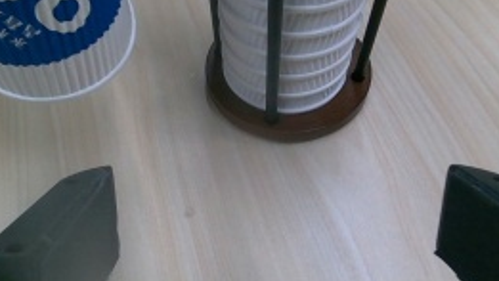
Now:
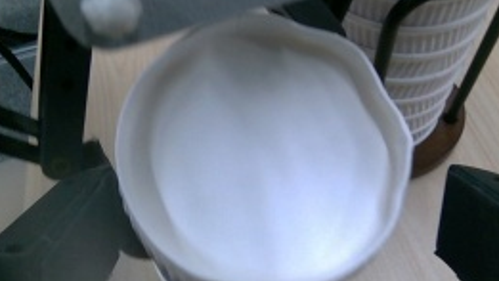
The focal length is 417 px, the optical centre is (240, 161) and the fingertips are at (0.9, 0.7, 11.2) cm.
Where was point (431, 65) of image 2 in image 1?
[327, 18]
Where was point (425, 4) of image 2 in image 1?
out of view
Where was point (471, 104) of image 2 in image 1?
[375, 60]
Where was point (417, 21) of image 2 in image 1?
out of view
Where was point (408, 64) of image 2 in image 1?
[302, 16]
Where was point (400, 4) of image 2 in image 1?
out of view
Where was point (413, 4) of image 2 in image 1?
out of view
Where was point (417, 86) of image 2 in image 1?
[316, 40]
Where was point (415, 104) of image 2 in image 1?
[317, 59]
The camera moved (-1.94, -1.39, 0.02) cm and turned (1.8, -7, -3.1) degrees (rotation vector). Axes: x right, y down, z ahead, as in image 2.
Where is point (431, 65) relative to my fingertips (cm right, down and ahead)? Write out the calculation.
In image 1: (327, 18)
Lens distortion: small
With the camera's turn undone = (327, 18) rotated by (-1.8, 7, 3.1) degrees = (388, 34)
Disparity in x = 388 − 431 = -43 px
Pixels from centre = 388 − 240 = 148 px
Depth = (focal length × move right − pixels from centre × move ahead) / disparity = (417 × (-1.94) − 148 × 0.02) / (-43) = (-808.98 − 2.96) / (-43) = -811.94 / (-43) = 18.9 cm
Right of the camera = (x − centre x) × depth / focal length = (431 − 240) × 18.9 / 417 = 8.7 cm
Down from the camera = (y − centre y) × depth / focal length = (65 − 161) × 18.9 / 417 = -4.4 cm
From the fingertips = (right, down, depth) − fingertips = (8.7, -4.4, 18.9) − (0.9, 0.7, 11.2) = (7.8, -5.1, 7.7) cm
Is that point where the fingertips would close? no
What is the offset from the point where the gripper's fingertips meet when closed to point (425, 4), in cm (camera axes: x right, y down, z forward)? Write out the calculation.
In image 1: out of view, so can't triangulate
Depth ≈ 15.5 cm
Right of the camera = (x − centre x) × depth / focal length = (425 − 240) × 15.5 / 417 = 6.9 cm
Down from the camera = (y − centre y) × depth / focal length = (4 − 161) × 15.5 / 417 = -5.8 cm
From the fingertips = (right, down, depth) − fingertips = (6.9, -5.8, 15.5) − (0.9, 0.7, 11.2) = (6.0, -6.5, 4.3) cm
Is that point where the fingertips would close? no
